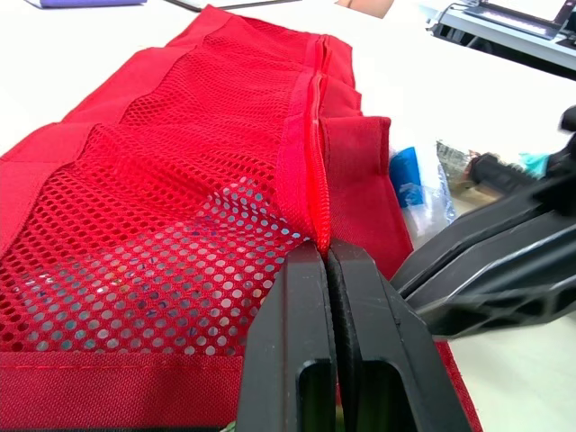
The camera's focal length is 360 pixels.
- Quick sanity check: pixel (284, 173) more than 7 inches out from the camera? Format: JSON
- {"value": false}
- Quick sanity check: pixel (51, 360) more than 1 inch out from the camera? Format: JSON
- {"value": true}
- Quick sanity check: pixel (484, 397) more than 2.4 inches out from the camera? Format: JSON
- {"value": true}
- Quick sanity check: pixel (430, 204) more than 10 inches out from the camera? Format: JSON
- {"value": false}
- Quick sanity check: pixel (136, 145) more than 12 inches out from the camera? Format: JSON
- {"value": false}
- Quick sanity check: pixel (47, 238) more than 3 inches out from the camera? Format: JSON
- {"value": true}
